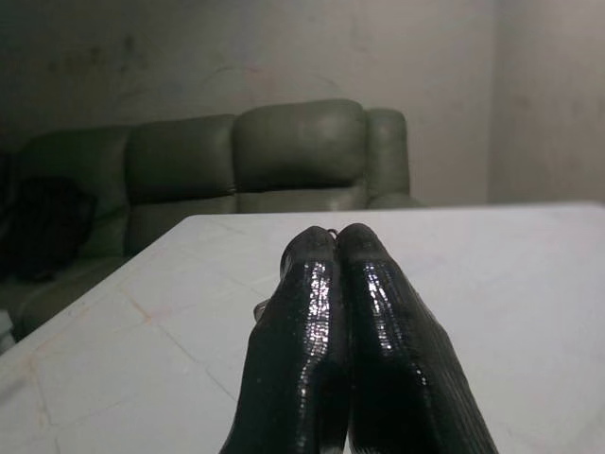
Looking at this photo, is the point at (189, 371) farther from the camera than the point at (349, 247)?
yes
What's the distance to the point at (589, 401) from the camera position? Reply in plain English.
Somewhere near 25.0 cm.
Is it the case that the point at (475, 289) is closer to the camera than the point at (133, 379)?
no
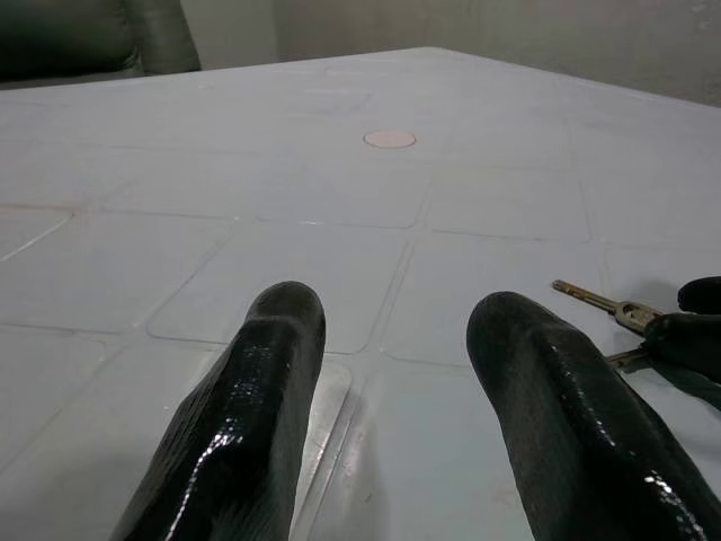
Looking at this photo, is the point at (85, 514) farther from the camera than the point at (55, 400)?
no
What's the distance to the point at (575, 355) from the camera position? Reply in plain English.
Somewhere near 7.1 cm.
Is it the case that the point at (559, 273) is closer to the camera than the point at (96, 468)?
no
